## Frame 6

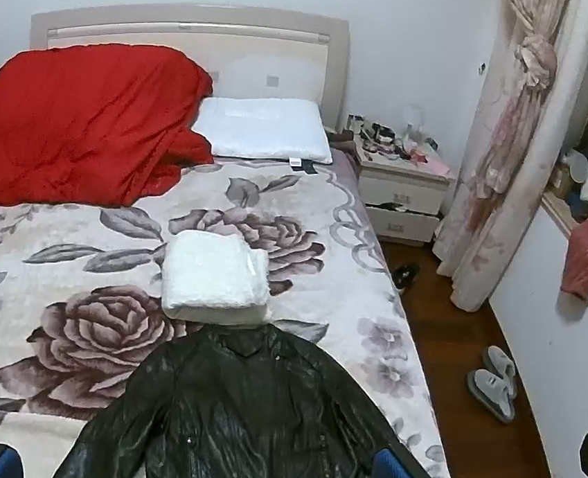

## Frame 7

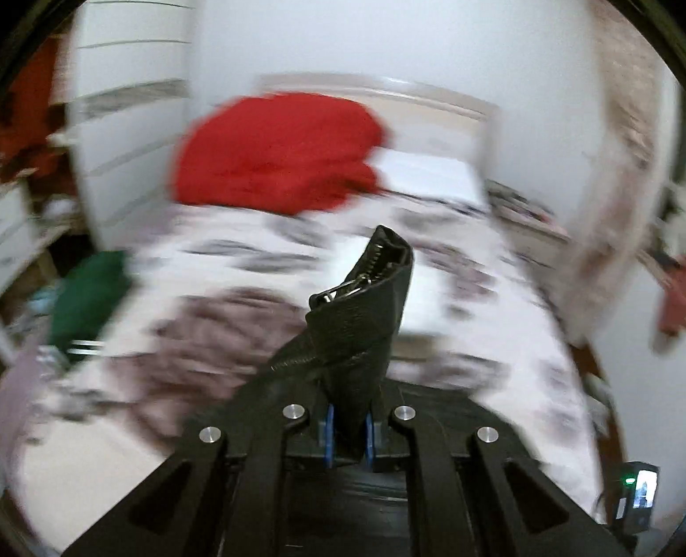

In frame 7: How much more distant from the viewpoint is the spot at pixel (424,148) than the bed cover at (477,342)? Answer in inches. 33.0 inches
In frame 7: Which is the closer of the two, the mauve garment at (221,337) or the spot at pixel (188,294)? the mauve garment at (221,337)
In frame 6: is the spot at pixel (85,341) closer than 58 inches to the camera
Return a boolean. true
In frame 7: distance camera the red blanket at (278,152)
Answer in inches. 39.6 inches
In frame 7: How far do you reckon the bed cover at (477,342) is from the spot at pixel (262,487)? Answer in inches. 23.6 inches
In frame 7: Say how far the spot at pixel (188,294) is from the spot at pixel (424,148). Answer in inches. 55.4 inches
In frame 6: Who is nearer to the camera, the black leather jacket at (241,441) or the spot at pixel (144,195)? the black leather jacket at (241,441)
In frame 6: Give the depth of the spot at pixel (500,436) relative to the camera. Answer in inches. 58.8 inches
